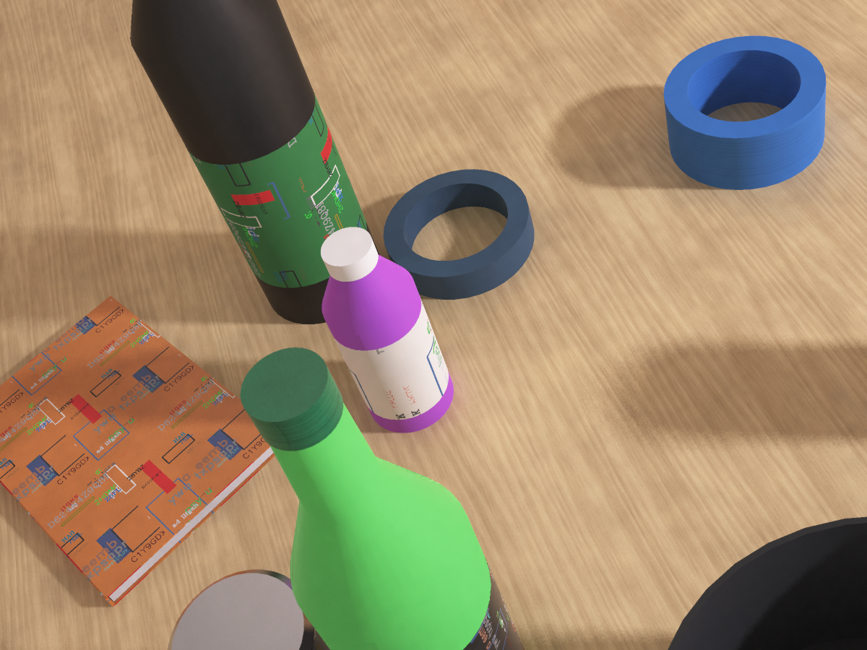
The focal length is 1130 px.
Give the depth of pixel (464, 288) relative to the camera. Answer in centimetres.
77.5

How far is the bottle at (384, 334) from me, looking through this camera, in centimetres?
64.8

Compare the depth of pixel (749, 586) and pixel (144, 402); which is closer to the camera?
pixel (749, 586)

Checking: how far is pixel (264, 160) from my camera right now, in centimetres?
68.7

checking depth order, pixel (573, 14) or pixel (280, 48) nearer the camera?
pixel (280, 48)

